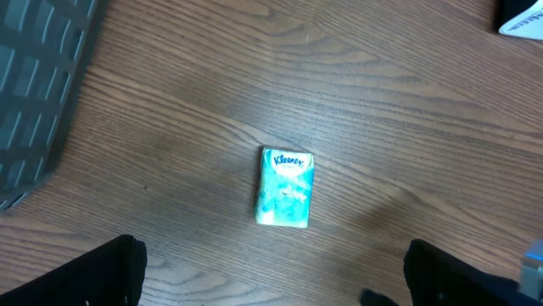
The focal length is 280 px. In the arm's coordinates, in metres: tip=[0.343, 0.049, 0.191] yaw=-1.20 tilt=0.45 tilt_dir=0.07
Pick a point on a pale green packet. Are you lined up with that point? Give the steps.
Pale green packet: pixel (287, 166)
Where the gripper would land: (245, 180)
Gap right in the picture ≈ 0.039 m
Gap up in the picture ≈ 0.018 m
Picture right, in the arm's axes = (cos(yaw), sin(yaw)) = (cos(-1.20), sin(-1.20)) = (0.362, -0.932)
Picture up, in the arm's axes = (-sin(yaw), cos(yaw)) = (0.932, 0.362)
Move = gap right · picture right + gap up · picture up = 0.039 · (0.362, -0.932) + 0.018 · (0.932, 0.362) = (0.031, -0.030) m
Goal = tip + move = (0.343, 0.049) + (0.031, -0.030) = (0.374, 0.019) m
Length of the move = √(0.031² + (-0.030)²) = 0.043 m
Lined up (within 0.02 m)? 0.043 ≥ 0.02, so no
